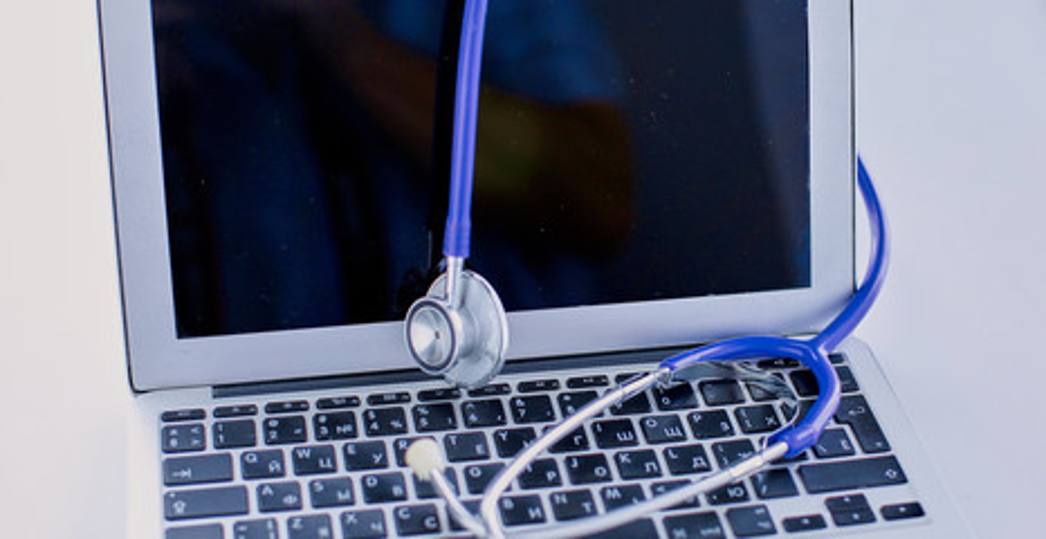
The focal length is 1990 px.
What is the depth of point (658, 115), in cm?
81.3
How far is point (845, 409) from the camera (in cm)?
79.4
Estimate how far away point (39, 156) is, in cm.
85.2
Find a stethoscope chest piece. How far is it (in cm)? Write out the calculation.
Pixel: (459, 331)
Endpoints: (445, 275), (470, 387)
Size in the image = √((470 - 445)² + (387 - 275)²) = 115 px
True size ≈ 4.5 cm
Depth = focal length × true size / size in the image = 1990 × 4.5 / 115 = 77.9 cm
